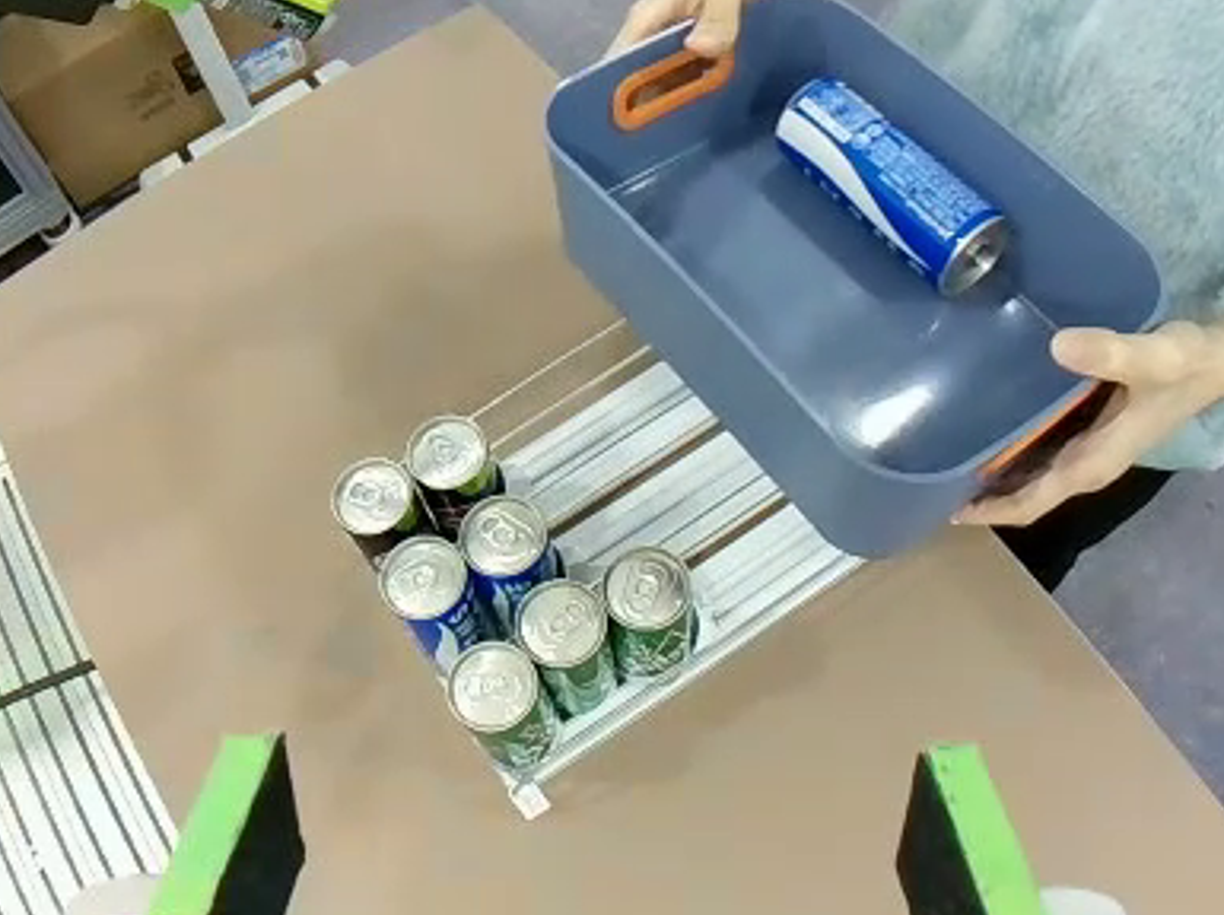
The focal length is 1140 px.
1. Hey, how wide's the green can located at (500,706) in cm?
4.8 cm
2. depth of the dark blue rectangular plastic bin
I need it in cm.
57.7 cm
